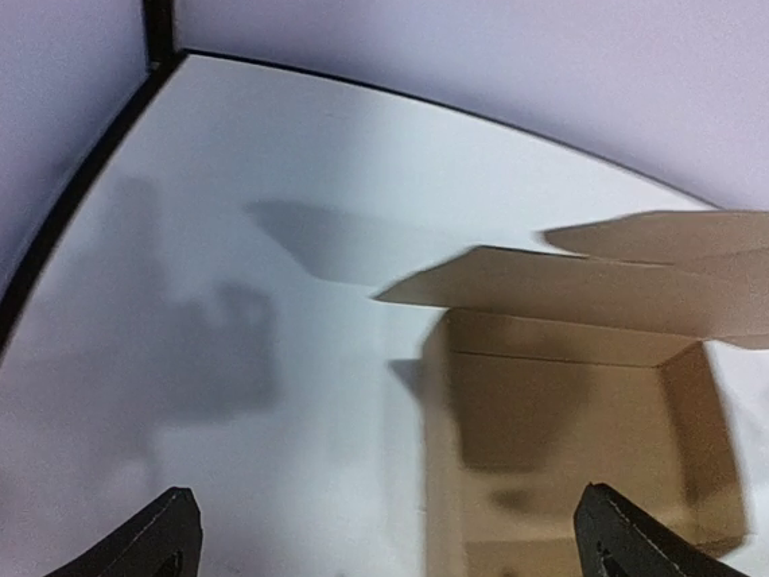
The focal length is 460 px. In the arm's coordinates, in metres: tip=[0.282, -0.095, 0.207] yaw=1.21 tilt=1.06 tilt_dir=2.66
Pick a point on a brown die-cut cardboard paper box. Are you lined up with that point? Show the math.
Brown die-cut cardboard paper box: at (569, 378)
Going straight down, the gripper lands at: (315, 547)
Offset right in the picture ~ 0.198 m
Offset up in the picture ~ 0.125 m
Picture right, in the arm's axes = (cos(yaw), sin(yaw)) = (cos(1.21), sin(1.21)) = (0.353, 0.936)
Picture up, in the arm's axes = (-sin(yaw), cos(yaw)) = (-0.936, 0.353)
Move = offset right * picture right + offset up * picture up = 0.198 * (0.353, 0.936) + 0.125 * (-0.936, 0.353) = (-0.047, 0.229) m
Target = tip + move = (0.282, -0.095) + (-0.047, 0.229) = (0.235, 0.134) m
Distance to move = sqrt((-0.047)**2 + 0.229**2) = 0.234 m
Lined up (within 0.02 m)? 0.234 >= 0.02, so no
